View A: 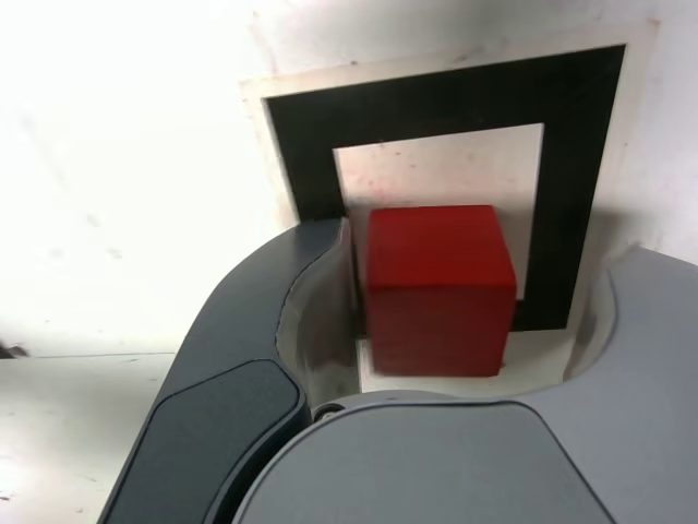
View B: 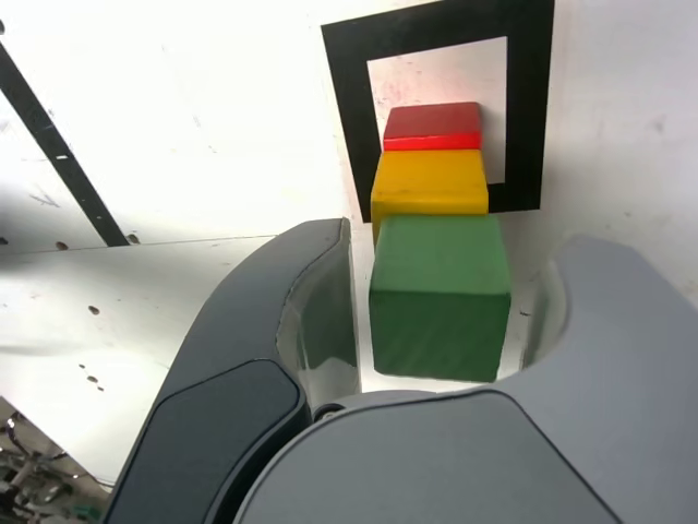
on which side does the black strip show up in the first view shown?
right
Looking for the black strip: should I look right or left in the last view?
left
